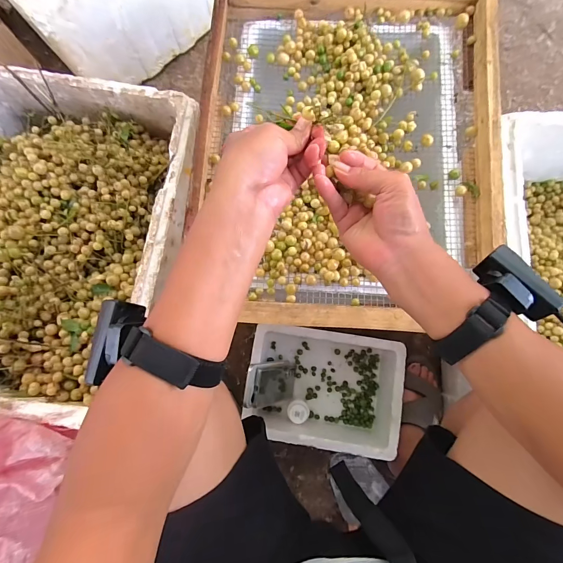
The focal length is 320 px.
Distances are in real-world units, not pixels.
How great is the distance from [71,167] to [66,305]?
239 mm

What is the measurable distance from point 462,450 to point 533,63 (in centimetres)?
110.4

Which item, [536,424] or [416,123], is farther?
[416,123]

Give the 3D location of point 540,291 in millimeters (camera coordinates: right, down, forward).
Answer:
(219, 8, 263)

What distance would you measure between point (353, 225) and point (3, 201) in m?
0.583

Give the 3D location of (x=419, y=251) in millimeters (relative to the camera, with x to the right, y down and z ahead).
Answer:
(122, -27, 278)

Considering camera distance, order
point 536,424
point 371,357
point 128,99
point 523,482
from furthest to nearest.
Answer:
point 371,357, point 128,99, point 523,482, point 536,424

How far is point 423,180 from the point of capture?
0.494 meters

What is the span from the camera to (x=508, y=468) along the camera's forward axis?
328 millimetres

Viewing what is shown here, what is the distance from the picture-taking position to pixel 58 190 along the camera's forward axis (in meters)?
0.552

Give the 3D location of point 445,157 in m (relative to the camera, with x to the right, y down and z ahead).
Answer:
(0.270, -0.204, 0.512)

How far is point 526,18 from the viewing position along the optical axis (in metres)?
0.907

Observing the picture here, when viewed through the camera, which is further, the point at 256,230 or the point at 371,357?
the point at 371,357

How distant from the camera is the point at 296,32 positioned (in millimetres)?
552

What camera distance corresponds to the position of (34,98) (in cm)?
60.5

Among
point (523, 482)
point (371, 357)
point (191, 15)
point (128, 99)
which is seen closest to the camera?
point (523, 482)

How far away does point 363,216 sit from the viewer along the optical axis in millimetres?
325

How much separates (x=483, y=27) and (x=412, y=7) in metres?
0.121

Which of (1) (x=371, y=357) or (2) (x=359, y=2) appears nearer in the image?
(2) (x=359, y=2)

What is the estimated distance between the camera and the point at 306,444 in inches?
23.87

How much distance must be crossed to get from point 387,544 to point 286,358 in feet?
1.403

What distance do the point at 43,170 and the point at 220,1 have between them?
1.331 ft

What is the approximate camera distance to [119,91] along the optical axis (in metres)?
0.575
